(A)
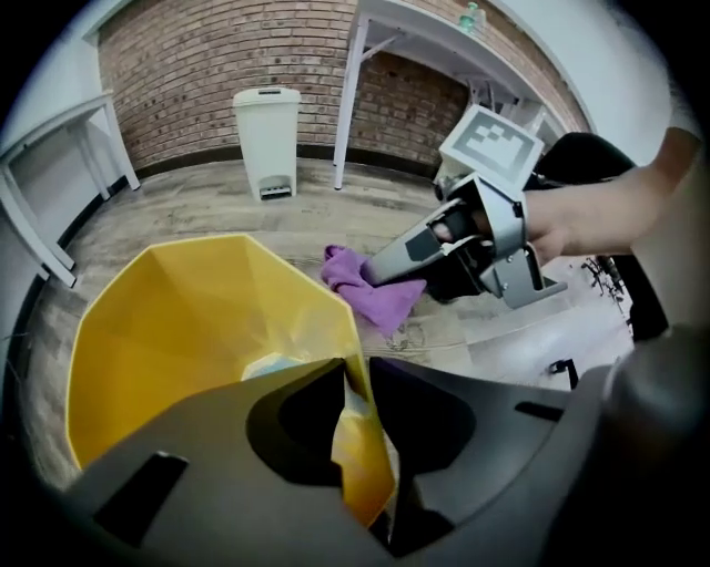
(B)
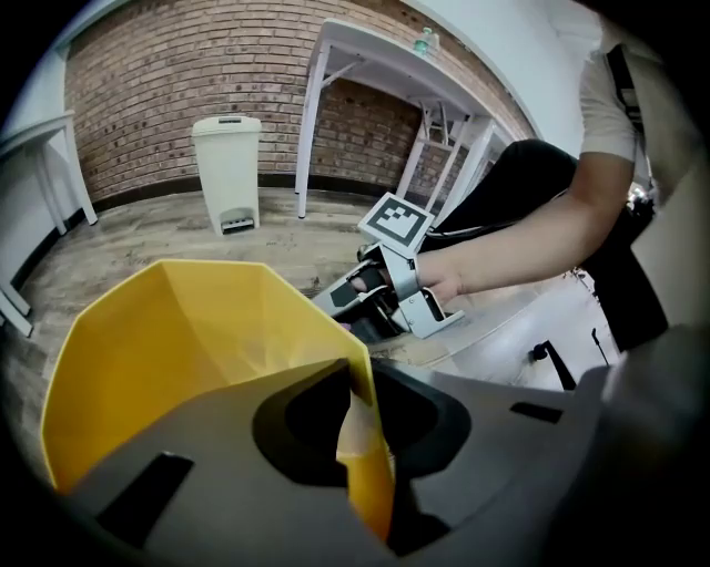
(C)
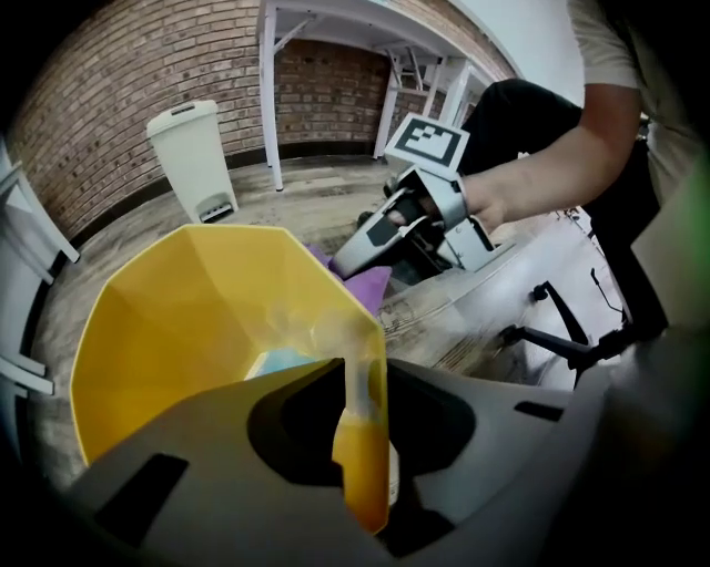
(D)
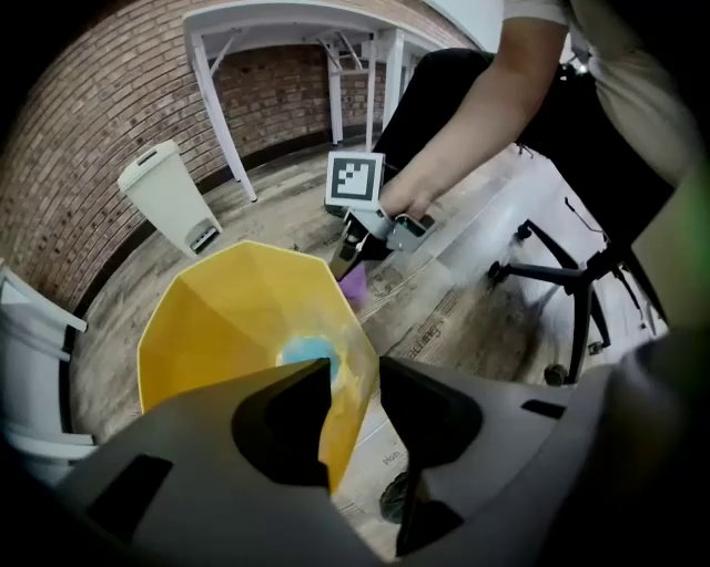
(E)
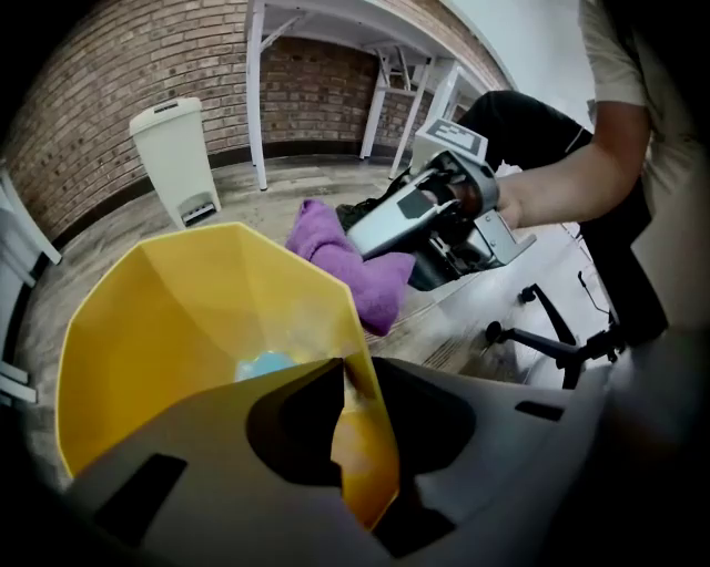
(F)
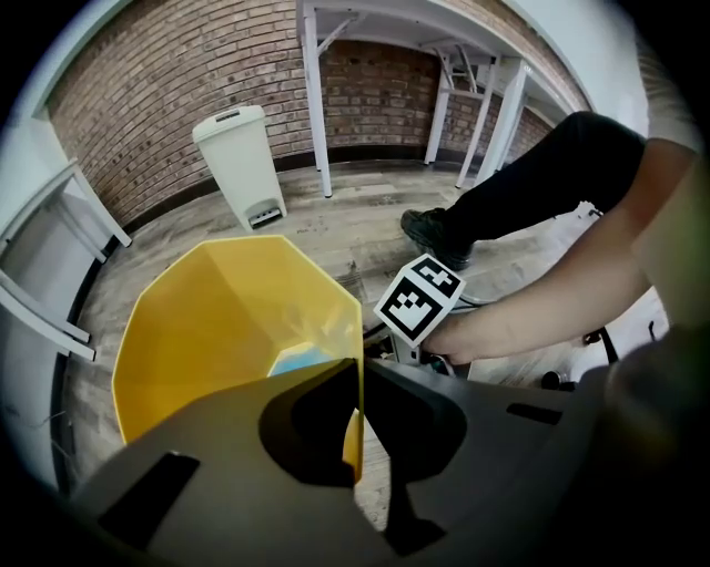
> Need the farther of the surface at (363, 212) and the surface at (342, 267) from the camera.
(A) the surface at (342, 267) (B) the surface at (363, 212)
B
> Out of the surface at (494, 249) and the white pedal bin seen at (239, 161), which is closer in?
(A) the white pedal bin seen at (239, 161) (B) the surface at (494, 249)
A
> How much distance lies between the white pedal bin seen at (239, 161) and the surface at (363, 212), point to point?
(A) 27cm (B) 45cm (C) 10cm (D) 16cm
B
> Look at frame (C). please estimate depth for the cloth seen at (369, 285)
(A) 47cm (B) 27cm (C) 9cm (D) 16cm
D
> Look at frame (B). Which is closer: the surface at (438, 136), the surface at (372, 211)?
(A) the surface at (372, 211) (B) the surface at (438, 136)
A
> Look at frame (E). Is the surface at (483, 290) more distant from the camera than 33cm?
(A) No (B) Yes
B
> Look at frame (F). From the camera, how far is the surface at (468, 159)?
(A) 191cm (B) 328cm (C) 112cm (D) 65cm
D
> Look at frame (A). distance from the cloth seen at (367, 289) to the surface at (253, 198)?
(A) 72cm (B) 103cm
A
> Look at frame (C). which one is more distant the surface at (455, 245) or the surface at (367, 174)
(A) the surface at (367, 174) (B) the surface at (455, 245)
A
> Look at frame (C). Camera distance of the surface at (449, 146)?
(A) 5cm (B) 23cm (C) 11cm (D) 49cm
C
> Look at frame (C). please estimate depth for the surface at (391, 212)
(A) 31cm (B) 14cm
B
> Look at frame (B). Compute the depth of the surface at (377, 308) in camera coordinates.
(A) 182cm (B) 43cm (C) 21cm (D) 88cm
C
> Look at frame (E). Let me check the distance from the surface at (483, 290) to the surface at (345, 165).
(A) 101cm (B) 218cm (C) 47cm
A
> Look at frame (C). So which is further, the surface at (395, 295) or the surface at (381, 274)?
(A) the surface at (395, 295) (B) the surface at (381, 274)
A
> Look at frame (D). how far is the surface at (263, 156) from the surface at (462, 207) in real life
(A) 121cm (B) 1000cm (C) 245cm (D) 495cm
A
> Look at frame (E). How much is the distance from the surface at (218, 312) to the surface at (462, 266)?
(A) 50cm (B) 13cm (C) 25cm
C
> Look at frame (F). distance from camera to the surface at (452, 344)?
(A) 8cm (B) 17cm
B
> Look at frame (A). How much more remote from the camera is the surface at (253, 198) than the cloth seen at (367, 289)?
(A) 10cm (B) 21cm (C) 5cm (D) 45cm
D
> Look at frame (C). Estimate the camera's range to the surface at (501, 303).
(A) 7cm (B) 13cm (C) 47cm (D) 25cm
C
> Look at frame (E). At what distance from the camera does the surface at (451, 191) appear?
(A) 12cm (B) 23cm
A
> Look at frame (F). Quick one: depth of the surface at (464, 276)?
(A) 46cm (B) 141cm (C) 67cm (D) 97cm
A
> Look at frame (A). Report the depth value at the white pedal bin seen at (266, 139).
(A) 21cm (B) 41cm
B
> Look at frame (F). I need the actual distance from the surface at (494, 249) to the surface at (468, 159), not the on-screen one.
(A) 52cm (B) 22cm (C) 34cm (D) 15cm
A
